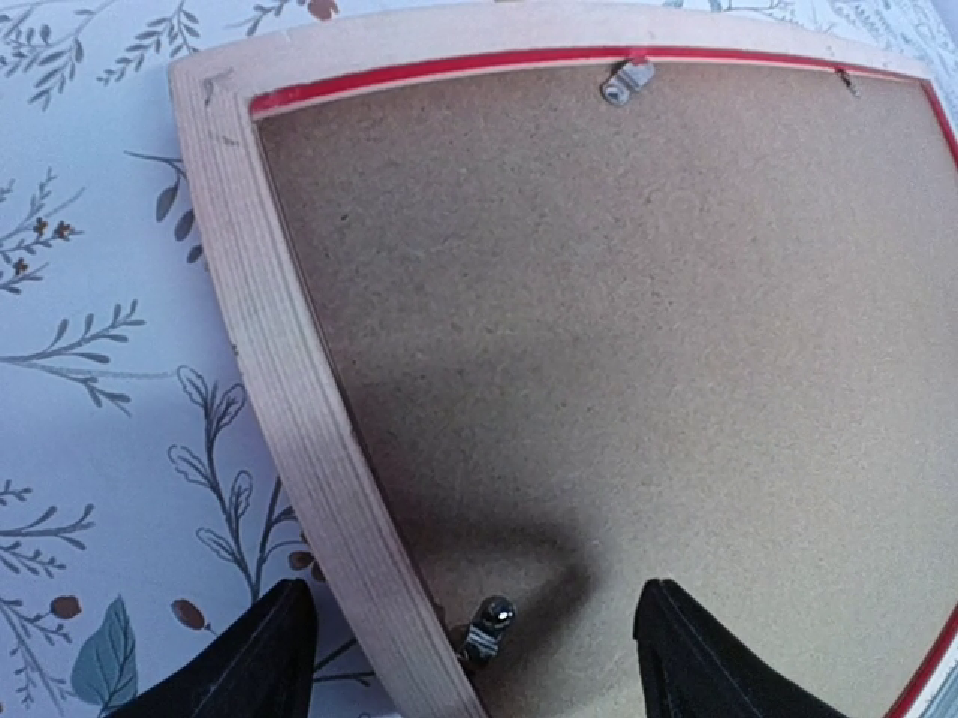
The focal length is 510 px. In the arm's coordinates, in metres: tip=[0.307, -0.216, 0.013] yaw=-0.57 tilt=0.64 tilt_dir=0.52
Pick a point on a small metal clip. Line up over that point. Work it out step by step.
Small metal clip: at (630, 78)
Going straight down, the gripper lands at: (465, 598)
Gap right in the picture ≈ 0.049 m
Gap up in the picture ≈ 0.135 m
Picture right, in the arm's axes = (cos(yaw), sin(yaw)) = (cos(-0.57), sin(-0.57)) = (0.842, -0.540)
Picture up, in the arm's axes = (-sin(yaw), cos(yaw)) = (0.540, 0.842)
Move = gap right × picture right + gap up × picture up = 0.049 × (0.842, -0.540) + 0.135 × (0.540, 0.842) = (0.114, 0.087) m
New position = tip + move = (0.307, -0.216) + (0.114, 0.087) = (0.421, -0.129) m
Distance to move = √(0.114² + 0.087²) = 0.143 m
Lined up to begin with (within 0.02 m)? 0.143 ≥ 0.02, so no
